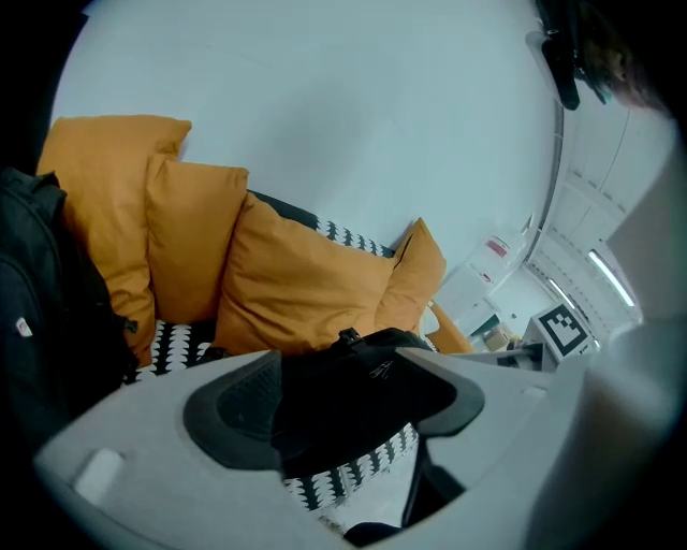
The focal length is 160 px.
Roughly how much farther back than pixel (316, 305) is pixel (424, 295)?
0.347 m
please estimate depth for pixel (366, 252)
0.534 m
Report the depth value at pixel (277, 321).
0.337 m
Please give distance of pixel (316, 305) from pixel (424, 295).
0.576 m
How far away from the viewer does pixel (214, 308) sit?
0.322 m
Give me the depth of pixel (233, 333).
0.299 m
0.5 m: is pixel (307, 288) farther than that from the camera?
Nope
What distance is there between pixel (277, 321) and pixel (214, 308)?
0.166 m
